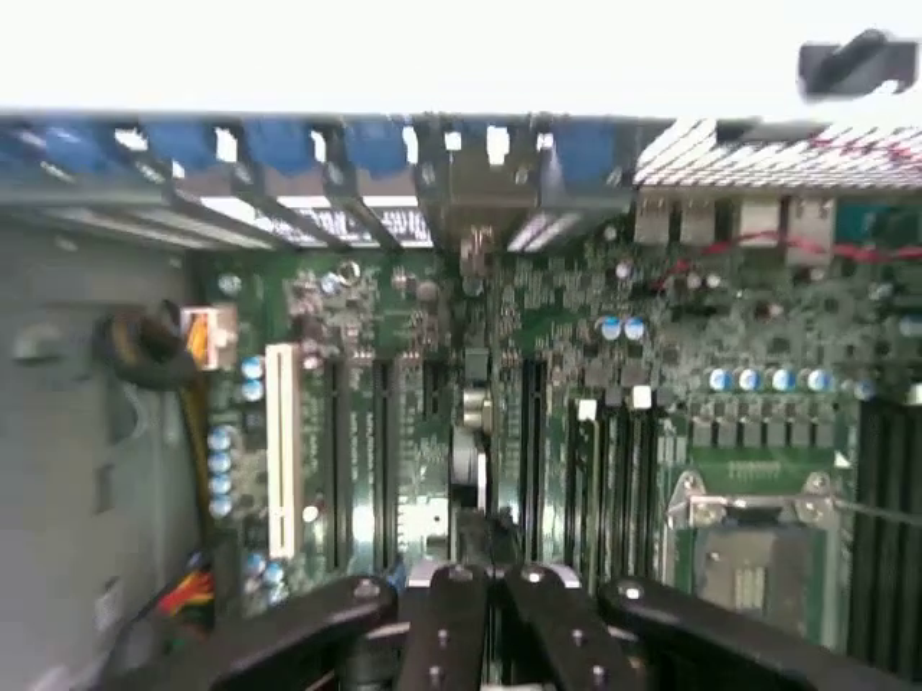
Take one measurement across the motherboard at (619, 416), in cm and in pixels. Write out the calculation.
Physical span ≈ 27.4 cm
Edge pixels: (211, 404), (858, 423)
Apparent span = √((858 − 211)² + (423 − 404)²) = 647 px
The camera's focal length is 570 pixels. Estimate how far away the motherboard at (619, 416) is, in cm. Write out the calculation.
Depth = focal length × physical span ÷ apparent span = 570 × 27.4 ÷ 647 = 24.1 cm
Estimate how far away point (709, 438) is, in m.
0.235
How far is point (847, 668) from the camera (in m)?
0.077
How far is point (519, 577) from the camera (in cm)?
11.0
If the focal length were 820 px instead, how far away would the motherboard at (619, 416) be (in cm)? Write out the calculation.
Depth = focal length × physical span ÷ apparent span = 820 × 27.4 ÷ 647 = 34.7 cm
